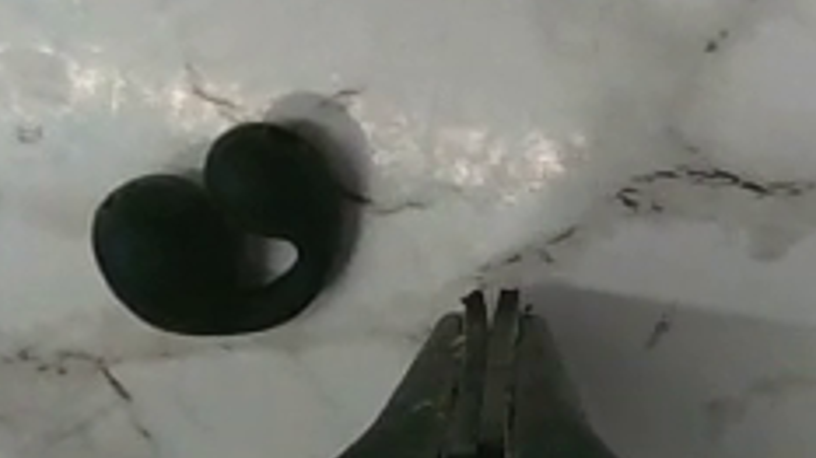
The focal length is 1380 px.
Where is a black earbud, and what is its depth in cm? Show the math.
Position in the image: (173, 235)
Endpoints: (120, 300), (336, 185)
Size in pixels = √((336 - 120)² + (300 - 185)²) = 245 px
Real size ≈ 2.8 cm
Distance from the camera = focal length × real size / size in pixels = 1380 × 2.8 / 245 = 15.8 cm
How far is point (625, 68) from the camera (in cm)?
14.2
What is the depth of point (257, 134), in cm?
14.9
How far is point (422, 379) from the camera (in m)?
0.124
